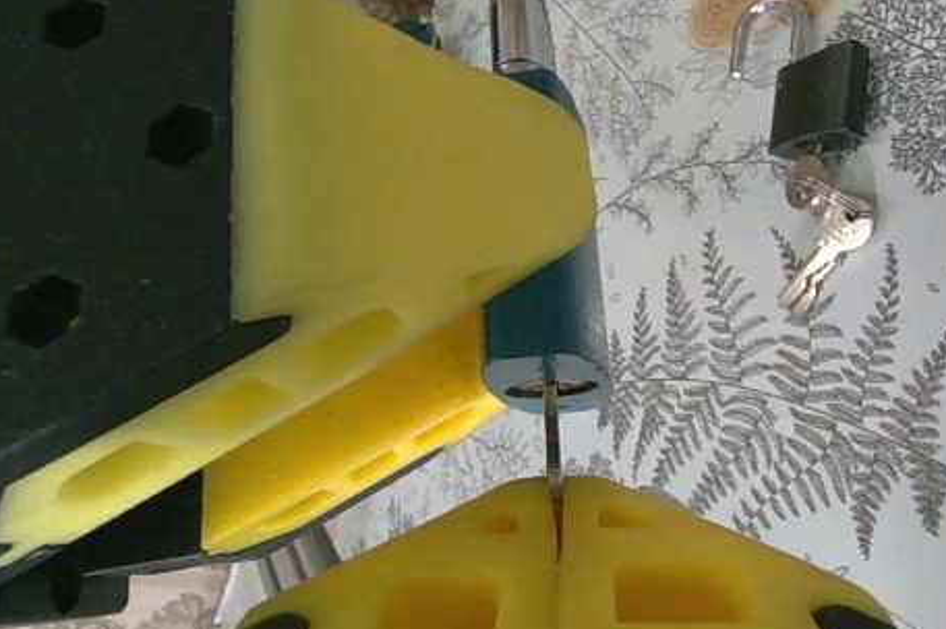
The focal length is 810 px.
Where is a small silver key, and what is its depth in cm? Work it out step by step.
Position in the image: (847, 224)
Opposite edges: (796, 319), (861, 199)
Size in the image = √((861 - 796)² + (319 - 199)²) = 136 px
Actual size ≈ 3.9 cm
Depth = focal length × actual size / size in the image = 810 × 3.9 / 136 = 23.2 cm
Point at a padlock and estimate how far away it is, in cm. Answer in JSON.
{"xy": [820, 100], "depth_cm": 23.2}
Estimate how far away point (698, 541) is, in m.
0.07
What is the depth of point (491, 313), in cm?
8.6
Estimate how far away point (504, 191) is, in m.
0.08
